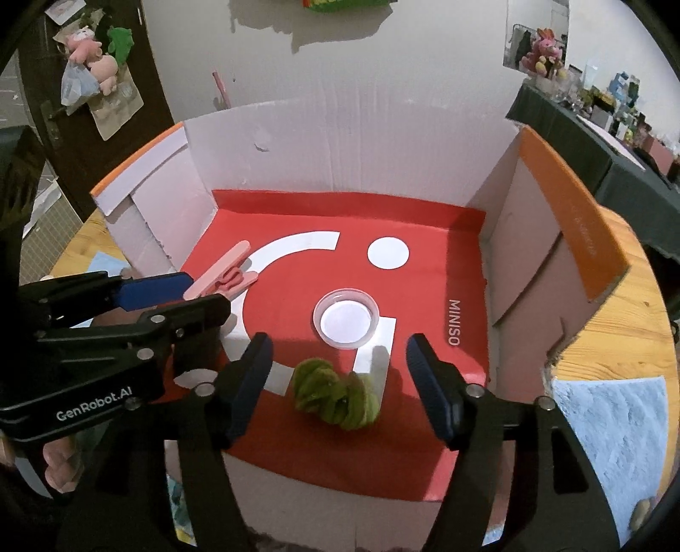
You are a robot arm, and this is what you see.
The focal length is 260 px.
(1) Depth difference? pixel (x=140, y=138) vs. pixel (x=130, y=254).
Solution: 85.6 centimetres
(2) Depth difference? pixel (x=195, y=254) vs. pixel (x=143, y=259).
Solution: 4.7 centimetres
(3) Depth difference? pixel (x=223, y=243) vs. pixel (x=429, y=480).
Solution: 13.2 centimetres
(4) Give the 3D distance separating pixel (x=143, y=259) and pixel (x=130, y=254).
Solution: 1.6 centimetres
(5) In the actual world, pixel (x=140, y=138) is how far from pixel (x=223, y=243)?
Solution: 146.0 centimetres
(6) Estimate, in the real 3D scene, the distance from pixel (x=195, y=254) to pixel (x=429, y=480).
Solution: 25.5 centimetres
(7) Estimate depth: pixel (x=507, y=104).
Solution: 77.2 centimetres
